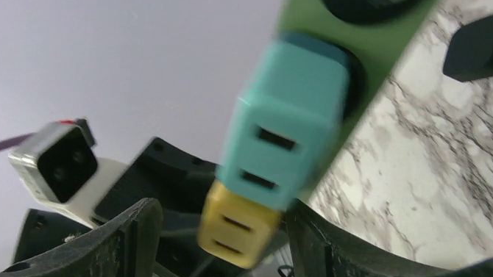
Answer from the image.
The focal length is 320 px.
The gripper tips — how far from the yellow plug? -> 3.0 cm from the fingertips.
